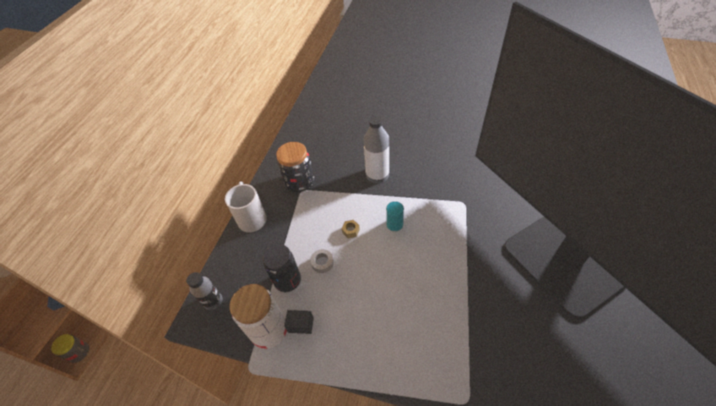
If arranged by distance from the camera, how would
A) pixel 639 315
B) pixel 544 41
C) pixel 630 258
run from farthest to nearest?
pixel 639 315
pixel 630 258
pixel 544 41

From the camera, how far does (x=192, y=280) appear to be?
2.600 feet

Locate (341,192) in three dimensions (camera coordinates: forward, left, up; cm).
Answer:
(104.7, 4.4, 2.8)

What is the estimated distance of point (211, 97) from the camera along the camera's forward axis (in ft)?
3.647

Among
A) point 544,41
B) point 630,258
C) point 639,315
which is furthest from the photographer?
point 639,315

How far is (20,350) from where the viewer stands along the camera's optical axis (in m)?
1.453

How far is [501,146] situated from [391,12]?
0.993 meters

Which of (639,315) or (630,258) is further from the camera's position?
(639,315)

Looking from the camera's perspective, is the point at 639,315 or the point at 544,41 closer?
the point at 544,41

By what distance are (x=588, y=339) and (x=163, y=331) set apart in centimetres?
103.9

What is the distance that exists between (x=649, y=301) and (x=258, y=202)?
32.45 inches

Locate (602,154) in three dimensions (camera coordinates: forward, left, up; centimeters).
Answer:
(66.3, -41.2, 8.2)

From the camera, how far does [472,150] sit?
1110 mm

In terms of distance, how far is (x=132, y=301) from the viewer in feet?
3.119

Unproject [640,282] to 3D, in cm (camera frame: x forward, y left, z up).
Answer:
(71.6, -51.3, -14.5)

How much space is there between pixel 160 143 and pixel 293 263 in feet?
1.485

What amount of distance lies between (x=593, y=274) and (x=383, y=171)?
1.741 ft

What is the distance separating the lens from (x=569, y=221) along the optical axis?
800 millimetres

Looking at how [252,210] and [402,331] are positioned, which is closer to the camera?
[402,331]

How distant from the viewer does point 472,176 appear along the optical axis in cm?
105.2

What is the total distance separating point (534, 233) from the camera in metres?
0.921

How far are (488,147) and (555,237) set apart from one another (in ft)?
0.847

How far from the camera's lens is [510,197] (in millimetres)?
1002
